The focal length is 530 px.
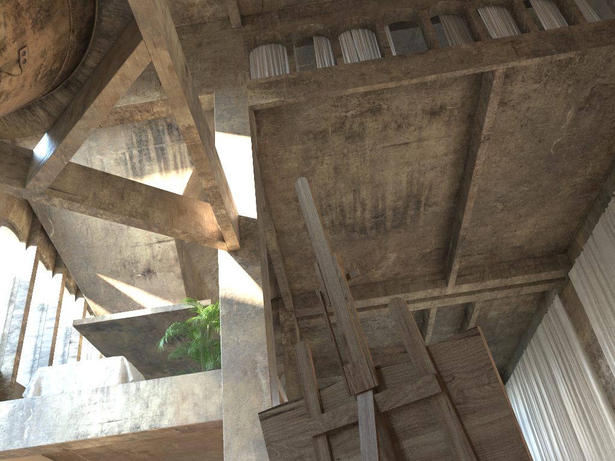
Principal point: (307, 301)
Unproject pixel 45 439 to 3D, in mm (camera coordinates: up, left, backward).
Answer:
(-1807, 3435, -6915)

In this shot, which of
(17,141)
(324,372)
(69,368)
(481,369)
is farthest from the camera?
(324,372)

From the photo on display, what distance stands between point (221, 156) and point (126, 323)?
367 centimetres

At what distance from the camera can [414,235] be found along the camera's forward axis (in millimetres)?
13915

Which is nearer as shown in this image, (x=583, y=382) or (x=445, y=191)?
(x=445, y=191)

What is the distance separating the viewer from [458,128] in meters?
10.9

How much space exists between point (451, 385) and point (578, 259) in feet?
49.2

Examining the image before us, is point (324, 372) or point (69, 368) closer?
point (69, 368)

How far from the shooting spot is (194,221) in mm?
7376

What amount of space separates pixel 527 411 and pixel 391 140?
13.8m

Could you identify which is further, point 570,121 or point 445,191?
point 445,191

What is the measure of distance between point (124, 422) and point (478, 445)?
6.49 m

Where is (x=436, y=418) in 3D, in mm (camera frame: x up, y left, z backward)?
(-275, -305, -1243)

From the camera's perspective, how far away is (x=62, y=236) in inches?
402

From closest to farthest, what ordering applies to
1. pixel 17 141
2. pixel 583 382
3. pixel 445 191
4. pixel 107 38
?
pixel 107 38
pixel 17 141
pixel 445 191
pixel 583 382

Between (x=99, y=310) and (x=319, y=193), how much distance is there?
213 inches

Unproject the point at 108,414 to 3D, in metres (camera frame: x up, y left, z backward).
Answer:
(-1.49, 2.64, -7.00)

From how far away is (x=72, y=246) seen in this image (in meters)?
10.2

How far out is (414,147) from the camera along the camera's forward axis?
11.3 meters

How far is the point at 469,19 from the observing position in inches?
391

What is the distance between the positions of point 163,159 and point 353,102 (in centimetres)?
378

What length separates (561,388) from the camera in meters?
16.8

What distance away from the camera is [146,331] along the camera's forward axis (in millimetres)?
10299
